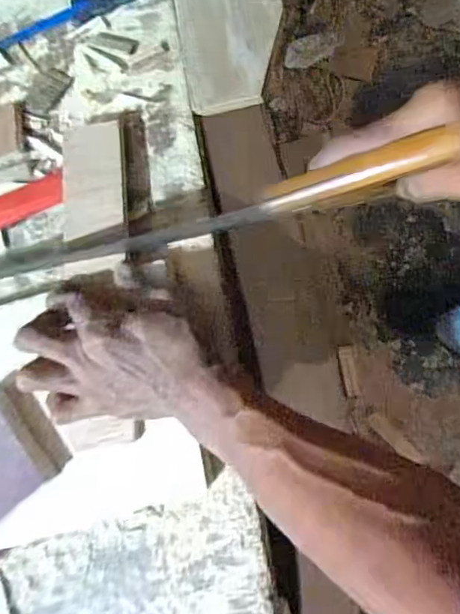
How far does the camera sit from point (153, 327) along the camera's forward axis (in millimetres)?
379

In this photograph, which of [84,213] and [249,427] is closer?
[249,427]

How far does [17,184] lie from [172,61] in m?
0.175

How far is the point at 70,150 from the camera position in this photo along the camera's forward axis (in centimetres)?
44.8

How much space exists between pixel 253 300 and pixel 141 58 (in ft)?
2.770

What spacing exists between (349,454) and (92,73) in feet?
1.289

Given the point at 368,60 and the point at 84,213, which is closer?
the point at 84,213

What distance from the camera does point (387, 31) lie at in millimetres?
1197

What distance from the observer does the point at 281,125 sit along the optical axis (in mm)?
1230

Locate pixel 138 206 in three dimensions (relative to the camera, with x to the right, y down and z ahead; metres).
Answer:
(-0.073, -0.093, 0.455)

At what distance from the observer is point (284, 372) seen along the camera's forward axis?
1.242 metres

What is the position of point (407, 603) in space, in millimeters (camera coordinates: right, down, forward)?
(83, 126, 249)

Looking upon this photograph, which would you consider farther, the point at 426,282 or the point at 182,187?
the point at 426,282

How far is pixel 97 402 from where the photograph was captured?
1.333 ft

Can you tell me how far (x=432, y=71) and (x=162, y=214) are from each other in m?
1.088

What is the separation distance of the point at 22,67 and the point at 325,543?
469 mm

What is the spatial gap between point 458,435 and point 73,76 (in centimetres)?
110.9

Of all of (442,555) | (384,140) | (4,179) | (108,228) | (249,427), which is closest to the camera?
(442,555)

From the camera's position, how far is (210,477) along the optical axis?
433 mm

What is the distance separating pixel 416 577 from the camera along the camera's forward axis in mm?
249

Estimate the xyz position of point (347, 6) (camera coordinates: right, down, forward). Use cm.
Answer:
(31.8, -83.5, 121.8)

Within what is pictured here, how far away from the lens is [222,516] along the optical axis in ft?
1.433

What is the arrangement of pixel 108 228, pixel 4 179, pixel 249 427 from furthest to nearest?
1. pixel 4 179
2. pixel 108 228
3. pixel 249 427
